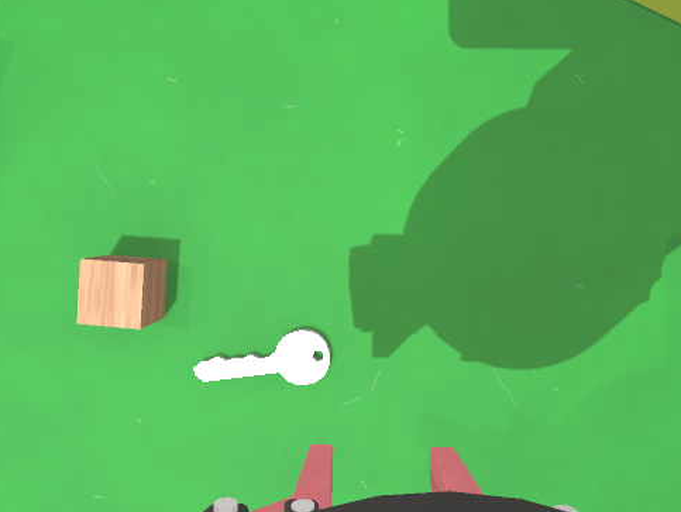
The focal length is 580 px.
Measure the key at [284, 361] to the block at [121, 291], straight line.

Straight-line distance, the key at [284, 361] to the block at [121, 291]: 6.1 centimetres.

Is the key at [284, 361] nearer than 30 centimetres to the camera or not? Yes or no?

yes

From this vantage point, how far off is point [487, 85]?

The camera is separated from point [487, 85] by 20.4 centimetres.

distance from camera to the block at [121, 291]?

The camera sees the block at [121, 291] at a depth of 19.4 centimetres.

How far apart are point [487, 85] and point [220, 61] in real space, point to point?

The segment joining point [487, 85] and point [220, 61] has a length of 9.5 centimetres.

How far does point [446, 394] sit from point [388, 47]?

Taking depth into account, point [388, 47] and point [446, 394] are 12.6 centimetres apart.

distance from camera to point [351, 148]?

Seen from the camera, point [351, 148] lies at a depth of 20.9 centimetres.

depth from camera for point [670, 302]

Point [670, 302] sits 20.5 centimetres from the camera.

